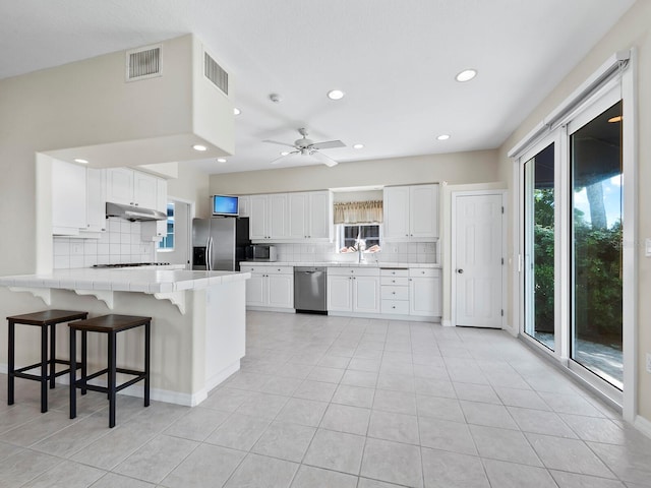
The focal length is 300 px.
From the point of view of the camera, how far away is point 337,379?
2.65 metres

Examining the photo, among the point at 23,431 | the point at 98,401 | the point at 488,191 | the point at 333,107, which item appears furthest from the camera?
the point at 488,191

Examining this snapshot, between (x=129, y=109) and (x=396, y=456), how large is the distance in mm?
3052

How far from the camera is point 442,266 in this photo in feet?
15.1

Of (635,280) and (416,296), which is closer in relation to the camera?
(635,280)

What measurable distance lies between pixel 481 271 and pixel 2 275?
17.9ft

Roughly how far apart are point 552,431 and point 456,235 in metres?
2.93

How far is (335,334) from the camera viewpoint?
4055 mm

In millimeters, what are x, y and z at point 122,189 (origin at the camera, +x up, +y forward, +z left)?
(728, 4035, 2715)

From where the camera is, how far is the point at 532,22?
210 cm

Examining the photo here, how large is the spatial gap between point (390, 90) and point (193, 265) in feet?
15.0

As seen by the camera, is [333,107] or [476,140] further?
[476,140]

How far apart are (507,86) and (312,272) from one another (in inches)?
146

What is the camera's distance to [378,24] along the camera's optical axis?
6.94 ft

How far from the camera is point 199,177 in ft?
20.1

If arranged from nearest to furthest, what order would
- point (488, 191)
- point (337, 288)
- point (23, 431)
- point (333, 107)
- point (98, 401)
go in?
point (23, 431), point (98, 401), point (333, 107), point (488, 191), point (337, 288)

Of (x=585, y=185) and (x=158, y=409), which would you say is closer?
(x=158, y=409)

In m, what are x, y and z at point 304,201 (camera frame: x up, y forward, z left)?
(0.80, 5.74, 0.40)

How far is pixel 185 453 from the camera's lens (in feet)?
5.52

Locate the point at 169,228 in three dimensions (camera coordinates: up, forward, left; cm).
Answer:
(30, 579, 300)

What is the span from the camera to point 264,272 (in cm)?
558

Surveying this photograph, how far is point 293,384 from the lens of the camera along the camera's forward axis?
8.35ft

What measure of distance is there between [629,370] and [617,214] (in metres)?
1.09
